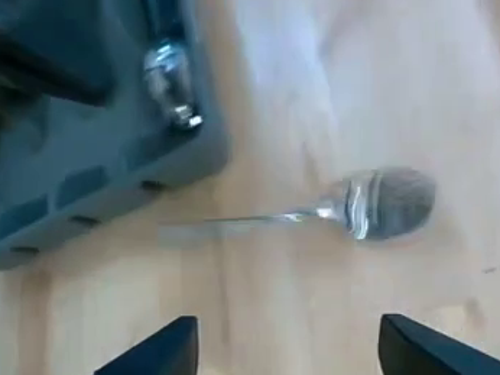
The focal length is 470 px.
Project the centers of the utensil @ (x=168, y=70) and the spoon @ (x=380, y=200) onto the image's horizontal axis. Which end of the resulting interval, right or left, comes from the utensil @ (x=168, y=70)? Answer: left
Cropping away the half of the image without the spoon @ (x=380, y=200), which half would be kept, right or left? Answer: right
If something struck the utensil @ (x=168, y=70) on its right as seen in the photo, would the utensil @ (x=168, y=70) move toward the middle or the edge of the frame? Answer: the edge
